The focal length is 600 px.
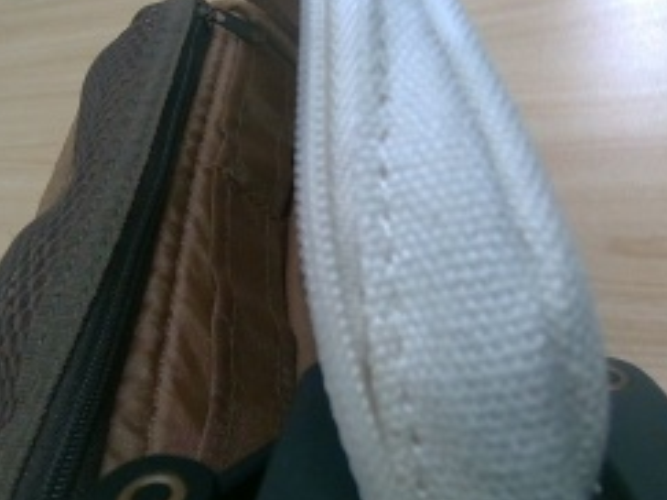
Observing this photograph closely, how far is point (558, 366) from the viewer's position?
0.06 m

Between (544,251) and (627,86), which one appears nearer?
(544,251)

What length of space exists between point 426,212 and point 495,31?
0.711 feet

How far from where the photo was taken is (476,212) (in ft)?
0.23

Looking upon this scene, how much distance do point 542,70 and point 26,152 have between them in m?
0.25

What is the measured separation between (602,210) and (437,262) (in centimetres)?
13.4

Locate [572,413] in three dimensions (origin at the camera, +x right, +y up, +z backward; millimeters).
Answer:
(26, -18, -63)

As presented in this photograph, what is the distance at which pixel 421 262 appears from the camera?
0.07 metres

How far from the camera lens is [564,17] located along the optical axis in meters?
0.25

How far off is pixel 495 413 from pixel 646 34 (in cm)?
22.1

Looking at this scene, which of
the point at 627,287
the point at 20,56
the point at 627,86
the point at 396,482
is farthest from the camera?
the point at 20,56

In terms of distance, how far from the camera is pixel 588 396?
64mm

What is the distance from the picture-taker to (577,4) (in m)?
0.25

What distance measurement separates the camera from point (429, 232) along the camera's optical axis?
0.223 feet

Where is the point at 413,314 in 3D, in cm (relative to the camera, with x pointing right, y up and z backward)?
(0.9, -0.7, -6.5)

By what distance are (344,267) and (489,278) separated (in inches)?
0.65

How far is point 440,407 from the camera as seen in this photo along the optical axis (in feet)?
0.20

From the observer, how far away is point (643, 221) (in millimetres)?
172

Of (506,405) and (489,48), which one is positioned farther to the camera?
(489,48)

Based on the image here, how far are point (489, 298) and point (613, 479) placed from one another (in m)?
0.02

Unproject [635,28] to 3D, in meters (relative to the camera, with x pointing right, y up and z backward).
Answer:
(0.121, 0.089, -0.228)

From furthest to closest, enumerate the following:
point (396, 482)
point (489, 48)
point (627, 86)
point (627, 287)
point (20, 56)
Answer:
point (20, 56)
point (489, 48)
point (627, 86)
point (627, 287)
point (396, 482)
